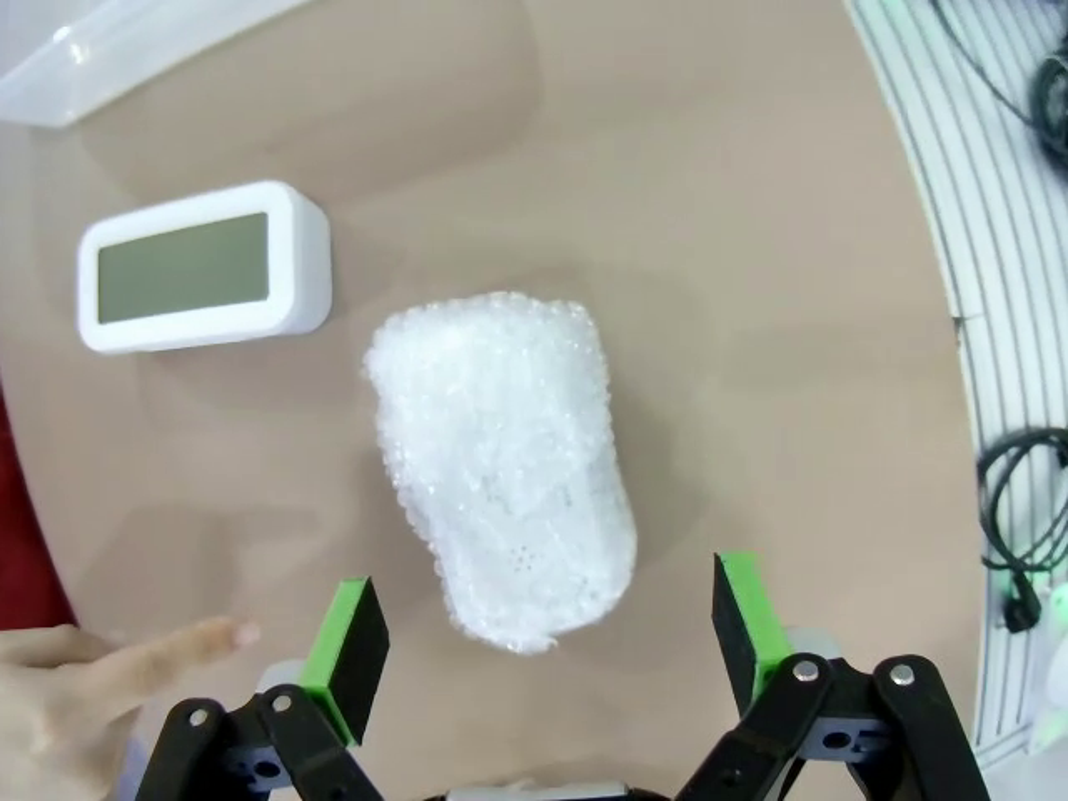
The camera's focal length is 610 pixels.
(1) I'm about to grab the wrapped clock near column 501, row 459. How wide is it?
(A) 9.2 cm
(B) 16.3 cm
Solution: (A) 9.2 cm
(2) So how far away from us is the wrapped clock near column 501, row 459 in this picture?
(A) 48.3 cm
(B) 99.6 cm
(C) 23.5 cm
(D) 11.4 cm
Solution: (C) 23.5 cm
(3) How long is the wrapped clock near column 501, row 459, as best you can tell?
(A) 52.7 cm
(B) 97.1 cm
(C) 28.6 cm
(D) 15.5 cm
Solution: (D) 15.5 cm
